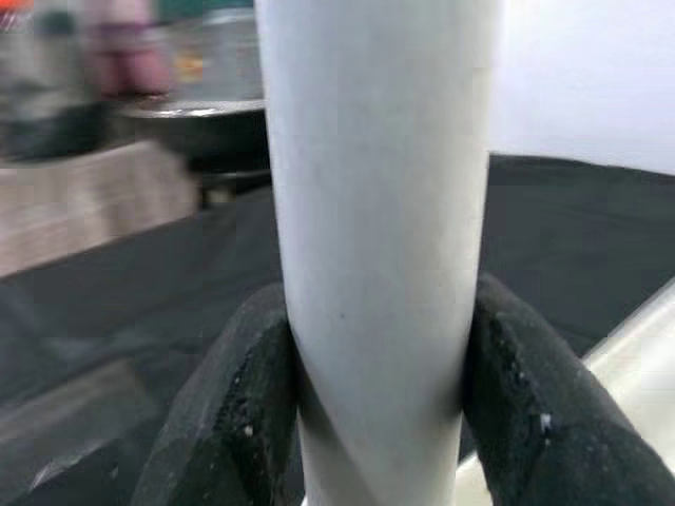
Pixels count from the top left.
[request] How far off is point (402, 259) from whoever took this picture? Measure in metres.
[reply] About 0.063 m from the camera.
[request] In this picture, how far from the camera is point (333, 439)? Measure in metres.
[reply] 0.078 m.
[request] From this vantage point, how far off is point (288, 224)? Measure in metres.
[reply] Looks like 0.068 m.
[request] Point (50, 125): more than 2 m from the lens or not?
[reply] Nope.
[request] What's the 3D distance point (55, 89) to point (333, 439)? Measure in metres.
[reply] I get 1.058 m.
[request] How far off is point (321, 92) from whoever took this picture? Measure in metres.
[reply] Looks like 0.058 m.
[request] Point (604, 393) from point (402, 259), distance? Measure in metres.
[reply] About 0.035 m, straight-line.
